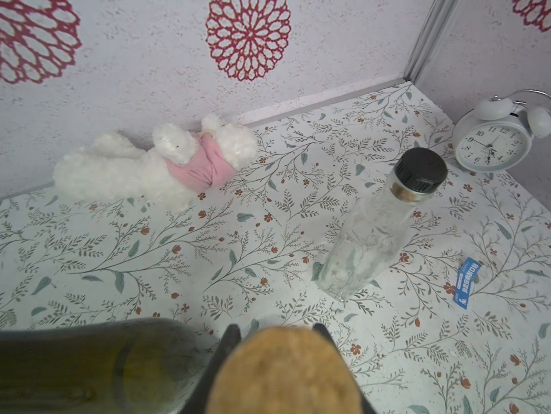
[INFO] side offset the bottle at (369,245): 3.3 inches right
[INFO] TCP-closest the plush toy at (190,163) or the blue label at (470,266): The plush toy
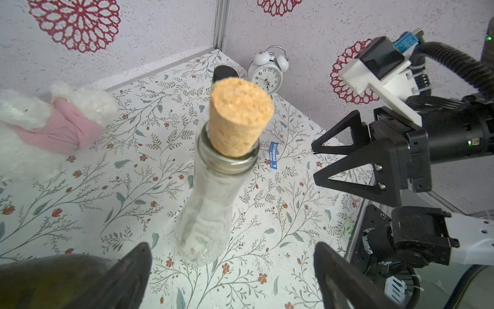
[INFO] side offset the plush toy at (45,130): 12.0 inches left
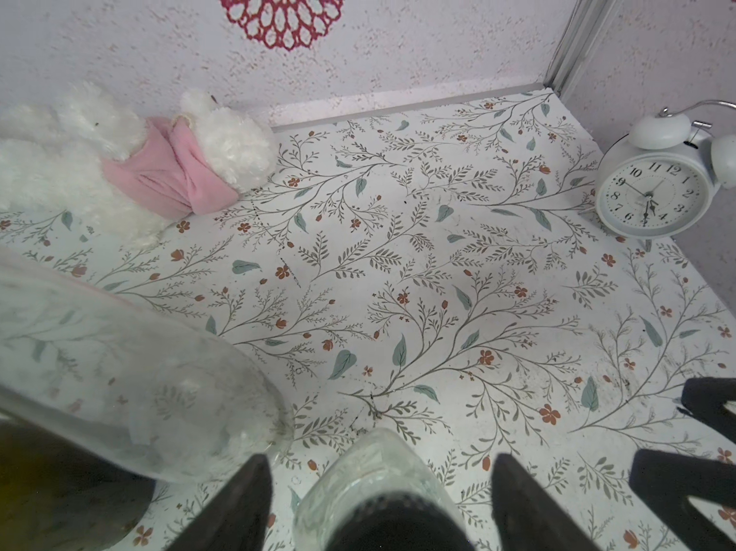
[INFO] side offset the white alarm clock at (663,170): 11.7 inches right
